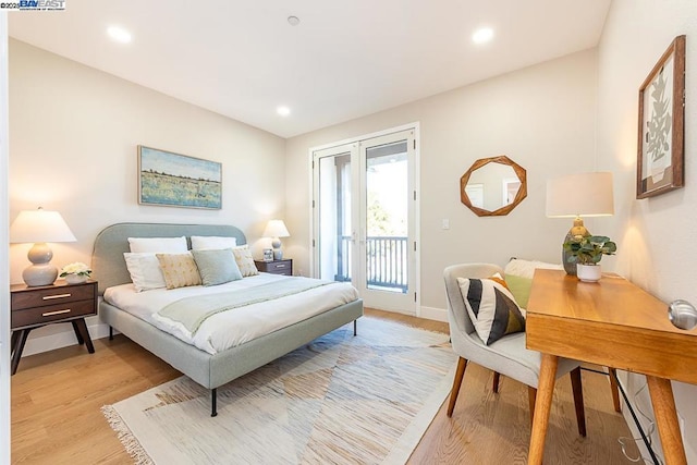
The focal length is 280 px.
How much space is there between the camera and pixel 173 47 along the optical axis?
2.50 metres

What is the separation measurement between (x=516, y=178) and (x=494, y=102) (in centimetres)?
86

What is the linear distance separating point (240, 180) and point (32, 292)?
2527mm

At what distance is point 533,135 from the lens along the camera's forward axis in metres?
2.80

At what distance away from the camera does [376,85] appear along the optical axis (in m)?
3.17

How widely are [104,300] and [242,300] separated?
1.77 m

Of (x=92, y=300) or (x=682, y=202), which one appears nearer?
(x=682, y=202)

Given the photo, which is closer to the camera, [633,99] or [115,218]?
[633,99]

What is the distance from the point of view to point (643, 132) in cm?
141

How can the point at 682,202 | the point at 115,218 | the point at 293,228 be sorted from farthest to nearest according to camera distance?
the point at 293,228, the point at 115,218, the point at 682,202

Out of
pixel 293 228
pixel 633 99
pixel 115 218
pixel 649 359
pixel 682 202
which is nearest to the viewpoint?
pixel 649 359

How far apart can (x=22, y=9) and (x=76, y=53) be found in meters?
0.60

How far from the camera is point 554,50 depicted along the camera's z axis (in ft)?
8.46

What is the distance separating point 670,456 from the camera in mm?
778

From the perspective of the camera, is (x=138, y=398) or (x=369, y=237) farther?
(x=369, y=237)

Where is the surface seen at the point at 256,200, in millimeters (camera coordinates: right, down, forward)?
(-1474, -506, 4441)

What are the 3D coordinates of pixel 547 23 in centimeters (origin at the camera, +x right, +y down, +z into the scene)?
(160, -168, 223)

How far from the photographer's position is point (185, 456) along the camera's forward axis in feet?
4.46

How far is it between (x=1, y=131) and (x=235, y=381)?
1911 mm

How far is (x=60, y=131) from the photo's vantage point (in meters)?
2.64

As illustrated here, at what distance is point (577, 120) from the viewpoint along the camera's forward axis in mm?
2605

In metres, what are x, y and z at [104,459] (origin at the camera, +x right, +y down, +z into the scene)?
(-1.19, 1.10, 1.35)

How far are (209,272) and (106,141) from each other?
179cm
